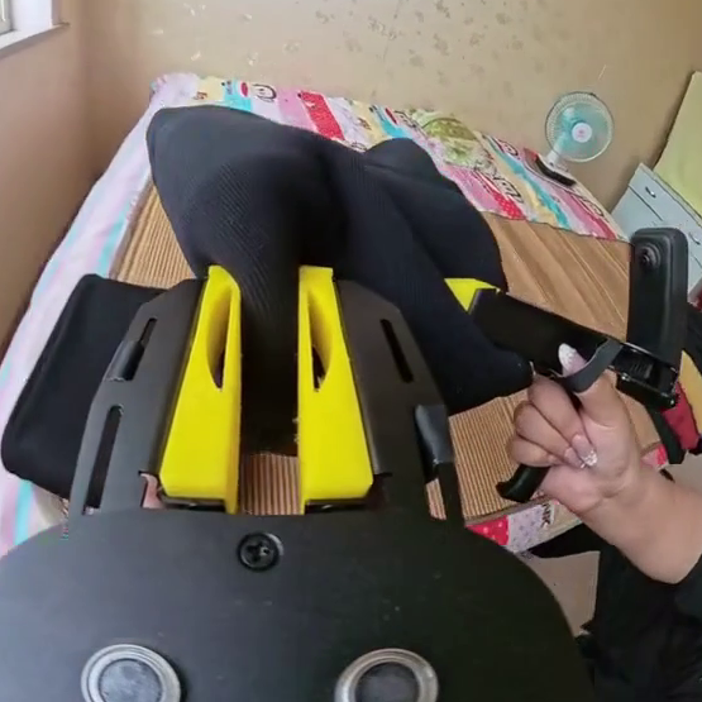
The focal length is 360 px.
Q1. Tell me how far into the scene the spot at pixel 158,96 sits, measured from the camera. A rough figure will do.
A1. 96 centimeters.

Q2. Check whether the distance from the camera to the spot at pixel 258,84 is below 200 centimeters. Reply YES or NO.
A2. YES.

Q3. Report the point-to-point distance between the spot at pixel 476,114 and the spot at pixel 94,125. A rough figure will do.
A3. 198 centimeters.

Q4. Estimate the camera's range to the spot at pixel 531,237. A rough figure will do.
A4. 114 centimeters.

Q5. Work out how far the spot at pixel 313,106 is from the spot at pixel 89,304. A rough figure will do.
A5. 126 centimeters.

